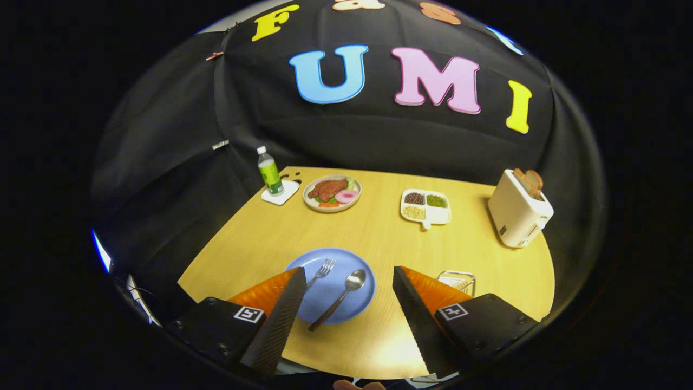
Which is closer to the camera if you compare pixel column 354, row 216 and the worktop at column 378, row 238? worktop at column 378, row 238
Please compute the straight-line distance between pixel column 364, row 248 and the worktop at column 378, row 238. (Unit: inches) 2.1
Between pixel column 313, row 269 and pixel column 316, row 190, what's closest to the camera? pixel column 313, row 269
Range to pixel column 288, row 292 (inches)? 3.9
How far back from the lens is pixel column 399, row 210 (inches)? 21.3
